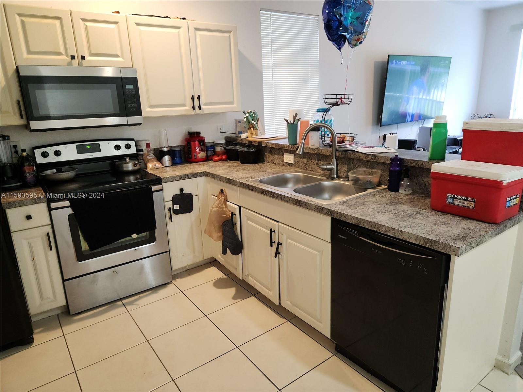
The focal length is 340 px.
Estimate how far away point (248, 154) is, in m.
3.018
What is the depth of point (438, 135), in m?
1.827
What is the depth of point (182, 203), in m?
2.719
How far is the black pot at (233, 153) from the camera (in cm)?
320.1
